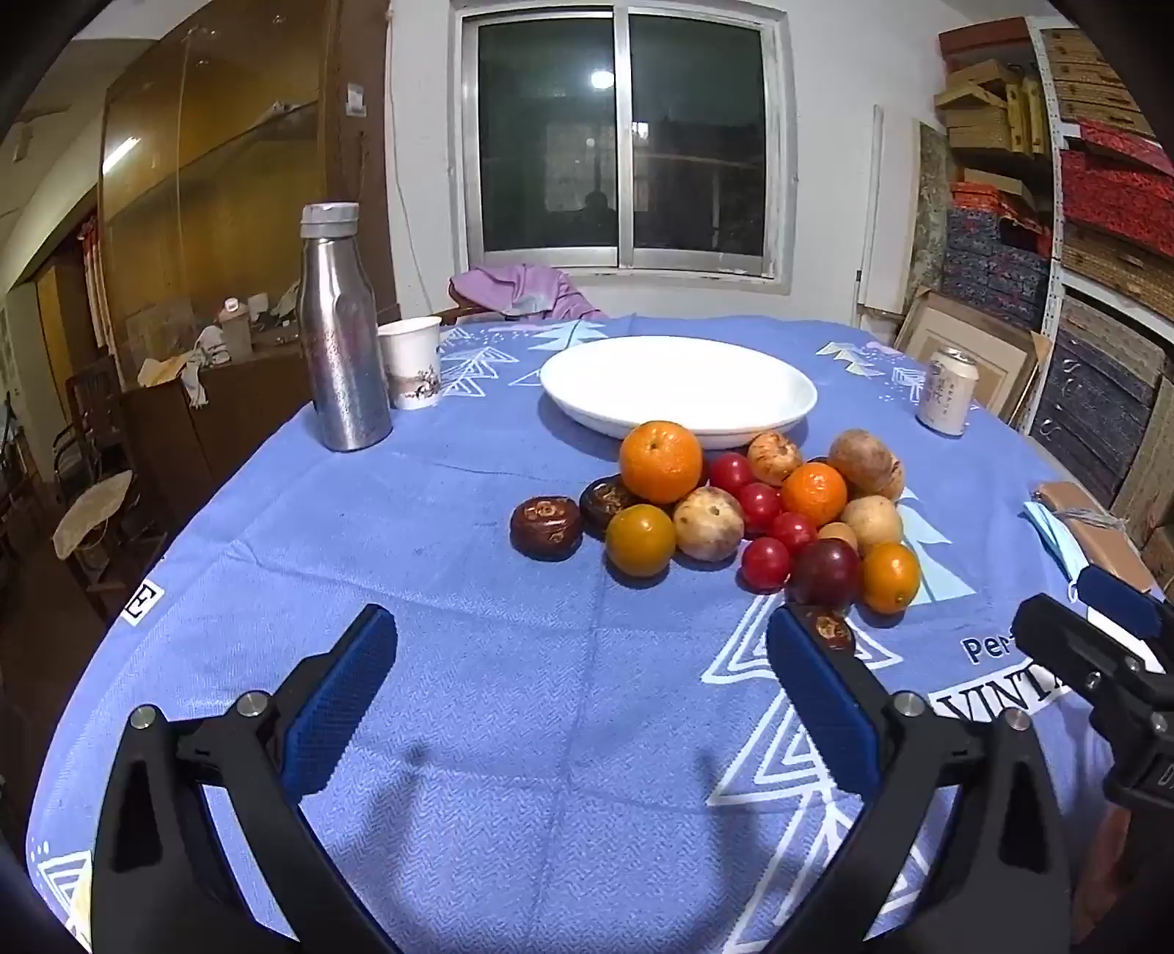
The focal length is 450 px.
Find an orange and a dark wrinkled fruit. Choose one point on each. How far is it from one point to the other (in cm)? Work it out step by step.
Orange: pixel (662, 459), depth ≈ 24.5 cm
Dark wrinkled fruit: pixel (544, 525), depth ≈ 25.1 cm
Difference in the image plane ≈ 7.5 cm
Depth difference = 25.1 - 24.5 = 0.6 cm
Distance = sqrt(difference in the image plane^2 + depth difference^2) = sqrt(7.5^2 + 0.6^2) = 7.5 cm
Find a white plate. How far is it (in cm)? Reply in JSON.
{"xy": [727, 392], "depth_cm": 46.4}
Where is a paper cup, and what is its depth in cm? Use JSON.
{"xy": [409, 346], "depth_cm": 43.3}
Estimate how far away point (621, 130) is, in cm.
125.1
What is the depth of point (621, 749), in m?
0.158
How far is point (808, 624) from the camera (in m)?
0.092
